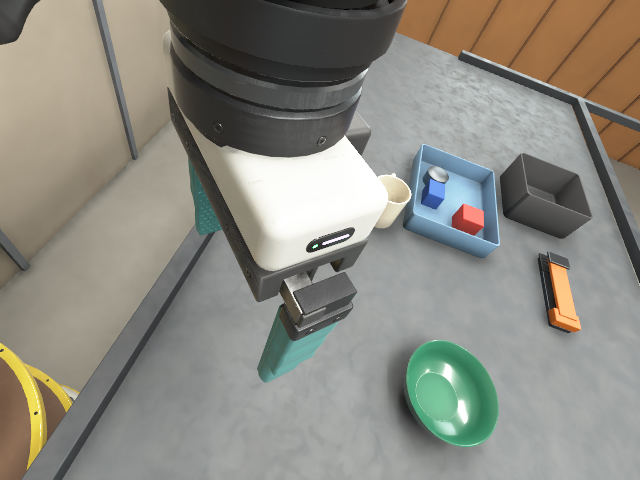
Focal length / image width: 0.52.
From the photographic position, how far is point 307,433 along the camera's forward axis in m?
0.48

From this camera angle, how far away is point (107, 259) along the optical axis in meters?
1.50

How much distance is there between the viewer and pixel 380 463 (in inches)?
19.13

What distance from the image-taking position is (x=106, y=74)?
1.45 meters

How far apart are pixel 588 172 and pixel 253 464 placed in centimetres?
126.9

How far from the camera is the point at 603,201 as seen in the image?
3.382 ft

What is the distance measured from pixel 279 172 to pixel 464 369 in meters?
0.58

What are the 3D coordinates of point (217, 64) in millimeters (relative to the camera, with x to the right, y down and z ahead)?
(-27, -46, 90)

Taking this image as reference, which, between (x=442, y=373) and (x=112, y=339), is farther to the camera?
(x=112, y=339)

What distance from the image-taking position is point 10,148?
115.5 centimetres

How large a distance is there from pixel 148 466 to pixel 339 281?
448mm

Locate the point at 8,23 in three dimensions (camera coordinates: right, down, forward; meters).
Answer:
(-0.072, -0.050, 0.079)

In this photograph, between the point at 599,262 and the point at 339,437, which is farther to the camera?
the point at 599,262

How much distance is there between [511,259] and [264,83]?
0.84m

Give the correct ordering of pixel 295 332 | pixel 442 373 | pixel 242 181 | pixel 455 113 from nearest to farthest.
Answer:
pixel 242 181, pixel 295 332, pixel 442 373, pixel 455 113

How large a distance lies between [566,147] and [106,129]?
1873mm

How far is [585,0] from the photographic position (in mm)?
2457

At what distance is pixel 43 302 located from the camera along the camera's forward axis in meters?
1.34

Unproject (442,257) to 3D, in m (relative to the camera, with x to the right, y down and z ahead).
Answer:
(0.264, 0.038, 0.742)

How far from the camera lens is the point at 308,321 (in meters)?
0.13

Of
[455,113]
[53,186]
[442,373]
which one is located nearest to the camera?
[442,373]

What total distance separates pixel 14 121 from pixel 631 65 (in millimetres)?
3875

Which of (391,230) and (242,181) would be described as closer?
(242,181)
